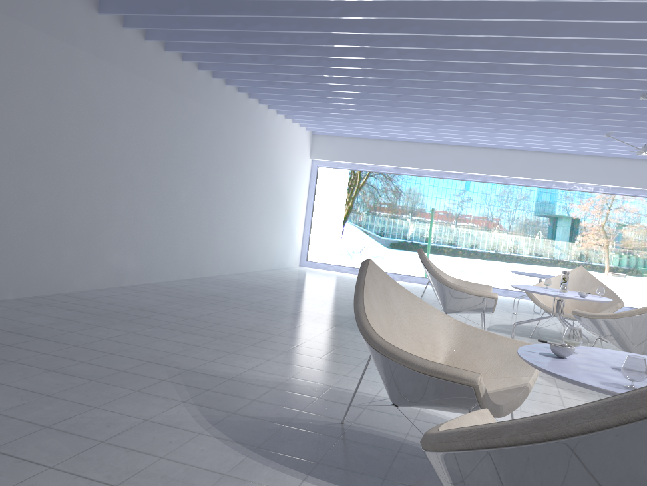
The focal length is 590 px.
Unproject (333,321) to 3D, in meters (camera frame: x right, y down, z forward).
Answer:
(0.09, 0.72, 5.39)

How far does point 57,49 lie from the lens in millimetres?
4752

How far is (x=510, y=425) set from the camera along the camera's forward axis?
907 mm

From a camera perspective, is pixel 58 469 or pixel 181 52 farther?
pixel 181 52

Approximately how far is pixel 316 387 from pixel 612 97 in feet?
14.8

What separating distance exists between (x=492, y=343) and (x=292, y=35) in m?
3.69

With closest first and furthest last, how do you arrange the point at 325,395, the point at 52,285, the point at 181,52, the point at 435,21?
the point at 325,395 → the point at 435,21 → the point at 52,285 → the point at 181,52

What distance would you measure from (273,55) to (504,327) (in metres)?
3.71

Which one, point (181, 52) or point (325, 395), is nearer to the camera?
point (325, 395)

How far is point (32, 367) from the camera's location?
2.95 meters

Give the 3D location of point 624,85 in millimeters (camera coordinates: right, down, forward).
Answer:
(2804, -1469, 5493)

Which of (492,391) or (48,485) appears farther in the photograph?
(492,391)

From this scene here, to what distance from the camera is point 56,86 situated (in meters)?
4.79

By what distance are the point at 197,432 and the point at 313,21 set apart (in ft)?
12.0

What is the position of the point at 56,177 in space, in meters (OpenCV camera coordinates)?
(-2.23, -0.55, 4.92)

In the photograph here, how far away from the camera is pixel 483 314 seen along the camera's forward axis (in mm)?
5153

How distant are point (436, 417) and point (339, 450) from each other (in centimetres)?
76

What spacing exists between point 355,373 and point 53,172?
121 inches

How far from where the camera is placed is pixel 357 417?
2.80 meters

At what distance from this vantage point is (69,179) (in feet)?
16.6

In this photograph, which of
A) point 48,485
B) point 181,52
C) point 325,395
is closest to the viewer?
point 48,485

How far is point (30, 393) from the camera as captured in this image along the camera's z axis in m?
2.59

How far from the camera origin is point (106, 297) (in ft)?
17.1
